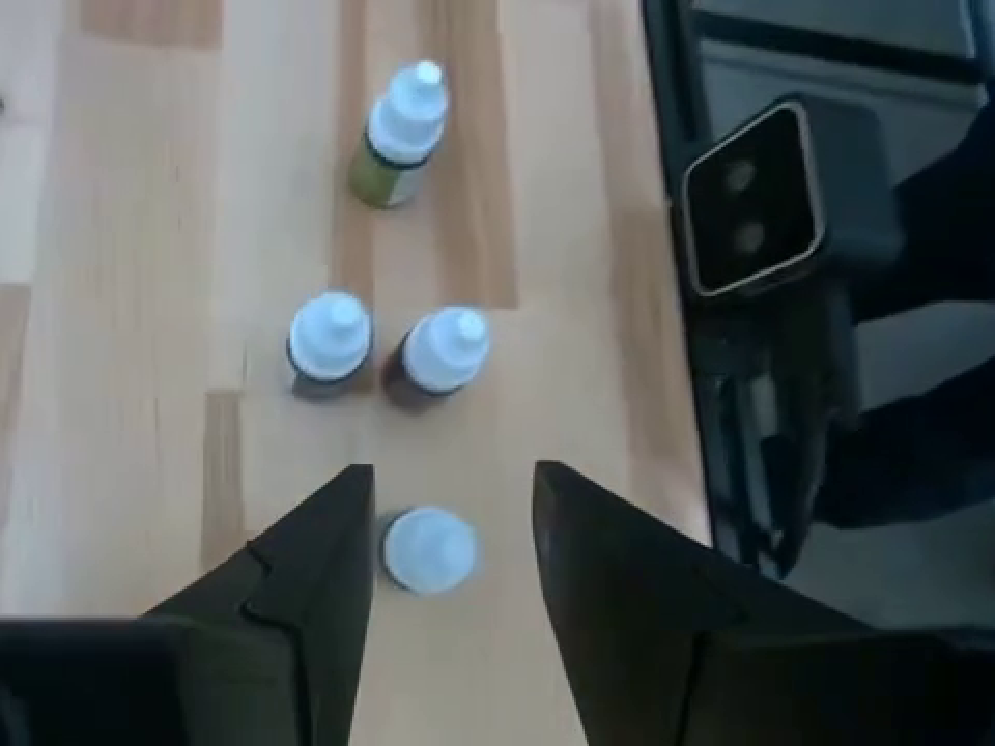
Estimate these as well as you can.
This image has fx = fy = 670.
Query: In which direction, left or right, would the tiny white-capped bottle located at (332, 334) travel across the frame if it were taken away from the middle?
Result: left
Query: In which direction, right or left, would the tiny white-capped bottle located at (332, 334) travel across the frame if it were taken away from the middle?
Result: left
